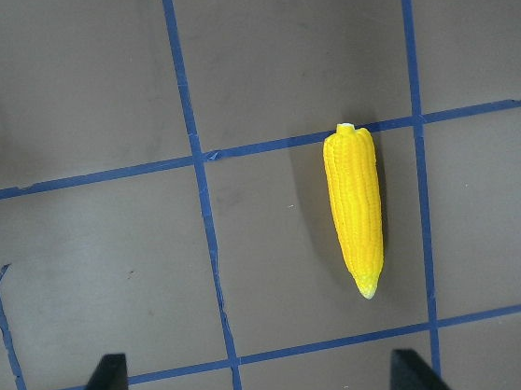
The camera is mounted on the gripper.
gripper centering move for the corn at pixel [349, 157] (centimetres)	10.8 right, 7.7 up
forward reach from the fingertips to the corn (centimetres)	27.3
